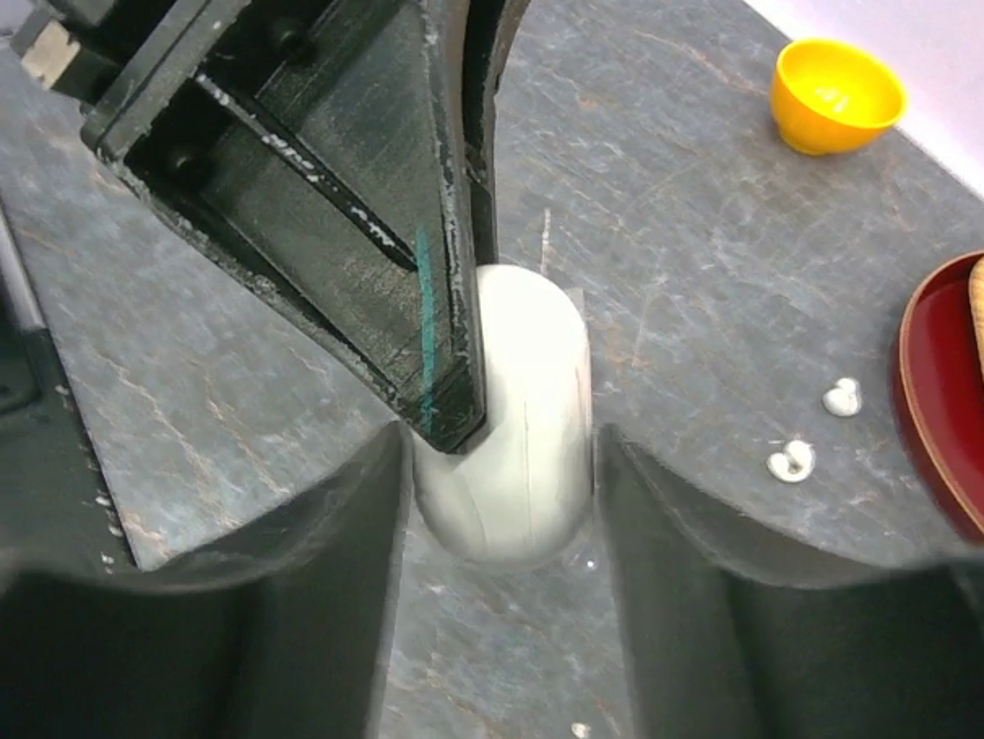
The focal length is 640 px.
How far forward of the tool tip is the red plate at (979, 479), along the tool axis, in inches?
roughly 4.6 in
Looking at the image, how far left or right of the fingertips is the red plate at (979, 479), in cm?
right by 30.6 cm
